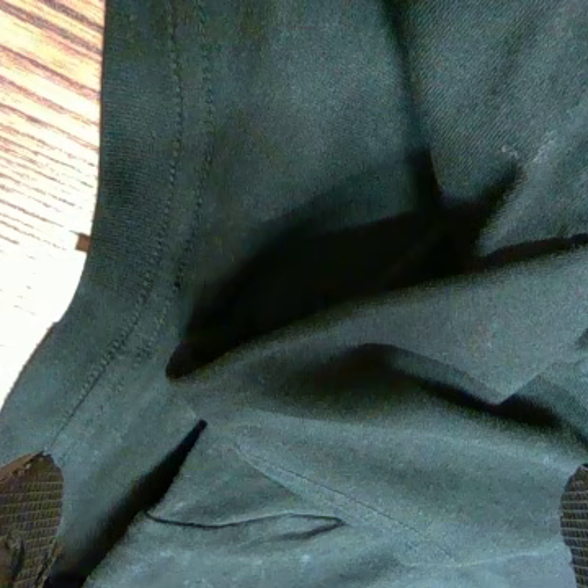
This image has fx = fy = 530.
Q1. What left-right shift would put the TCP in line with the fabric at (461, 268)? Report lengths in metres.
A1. Right: 0.041 m

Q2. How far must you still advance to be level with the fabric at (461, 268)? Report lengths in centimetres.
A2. 6.6 cm

